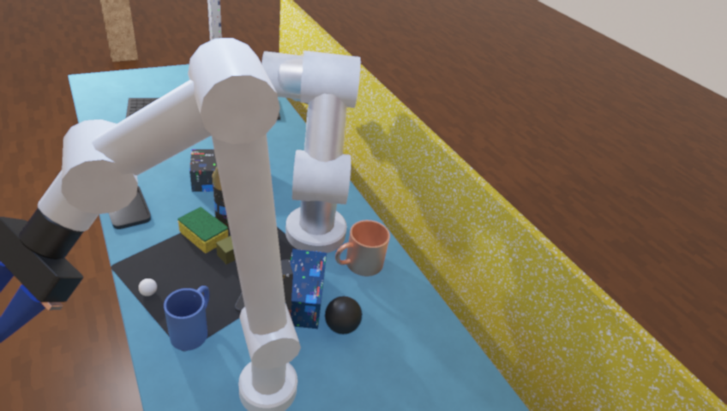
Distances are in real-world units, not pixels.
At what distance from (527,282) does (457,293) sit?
0.249m

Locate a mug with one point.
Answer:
[363, 254]

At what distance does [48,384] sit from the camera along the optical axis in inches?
65.15

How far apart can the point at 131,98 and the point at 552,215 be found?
2.085 metres

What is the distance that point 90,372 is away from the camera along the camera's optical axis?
5.592ft

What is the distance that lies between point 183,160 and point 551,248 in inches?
36.87

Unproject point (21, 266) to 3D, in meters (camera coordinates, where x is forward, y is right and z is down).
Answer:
(0.561, -0.373, 0.067)

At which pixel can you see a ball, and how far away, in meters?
(343, 315), 0.953 meters

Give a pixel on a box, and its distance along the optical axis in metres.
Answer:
[307,287], 0.977 metres

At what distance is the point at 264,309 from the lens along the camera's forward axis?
0.700 meters

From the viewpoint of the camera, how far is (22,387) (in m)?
1.637

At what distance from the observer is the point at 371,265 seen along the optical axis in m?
1.102

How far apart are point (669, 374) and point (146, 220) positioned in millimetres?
1043

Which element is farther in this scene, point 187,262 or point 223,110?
point 187,262

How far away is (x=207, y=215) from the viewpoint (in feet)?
3.766

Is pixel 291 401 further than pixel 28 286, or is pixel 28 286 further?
pixel 291 401

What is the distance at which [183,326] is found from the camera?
34.71 inches

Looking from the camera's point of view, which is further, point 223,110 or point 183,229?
point 183,229

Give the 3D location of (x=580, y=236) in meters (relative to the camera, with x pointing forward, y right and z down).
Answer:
(2.598, 1.096, 0.158)

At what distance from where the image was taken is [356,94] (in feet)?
3.421
